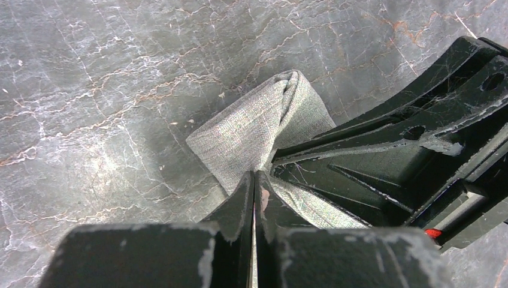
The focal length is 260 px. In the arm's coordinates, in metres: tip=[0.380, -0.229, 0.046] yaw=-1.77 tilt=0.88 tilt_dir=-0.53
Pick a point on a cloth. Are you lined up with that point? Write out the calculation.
Cloth: pixel (277, 116)
Spot straight below the gripper: (237, 168)
Error right in the image ≈ 0.020 m
Error up in the image ≈ 0.035 m
Image right, in the arm's axes = (cos(yaw), sin(yaw)) = (cos(-1.77), sin(-1.77)) = (-0.198, -0.980)
Image up, in the arm's axes = (-sin(yaw), cos(yaw)) = (0.980, -0.198)
Move = error right × image right + error up × image up = 0.020 × (-0.198, -0.980) + 0.035 × (0.980, -0.198) = (0.030, -0.027) m
New position = tip + move = (0.380, -0.229) + (0.030, -0.027) = (0.410, -0.256) m
Distance to move = √(0.030² + (-0.027)²) = 0.040 m
Lined up (within 0.02 m)? 0.040 ≥ 0.02, so no
